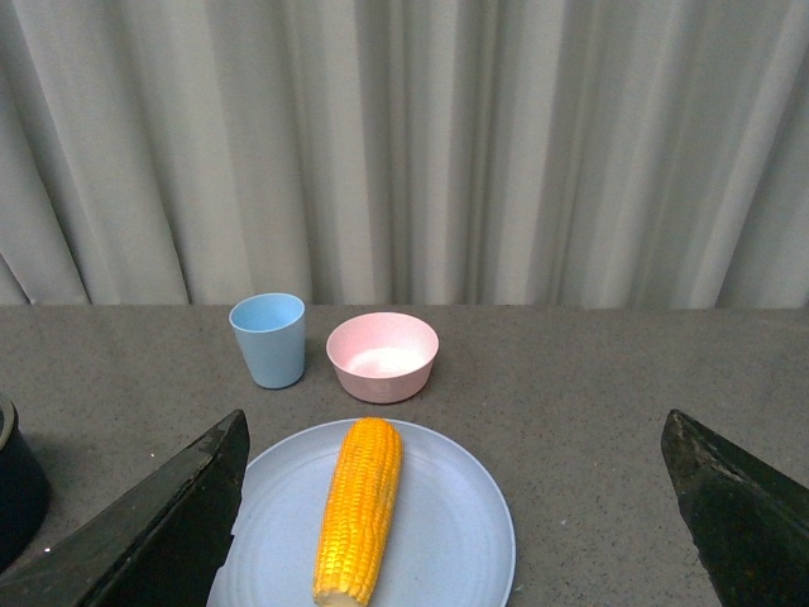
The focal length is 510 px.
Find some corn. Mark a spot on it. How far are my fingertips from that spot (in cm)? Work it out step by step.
Where the fingertips would meet: at (444, 422), depth ≈ 10.0 cm
Corn: at (360, 507), depth ≈ 35.7 cm
Forward = object depth - fingertip depth = 35.7 - 10.0 = 25.7 cm
Right of the fingertips ≈ -3.9 cm
Down from the fingertips ≈ 11.8 cm
Straight-line distance = √(forward² + right² + down²) = √(25.7² + (-3.9)² + 11.8²) = 28.5 cm
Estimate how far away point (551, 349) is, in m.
0.609
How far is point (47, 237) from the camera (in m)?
0.658
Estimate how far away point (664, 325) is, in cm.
65.5
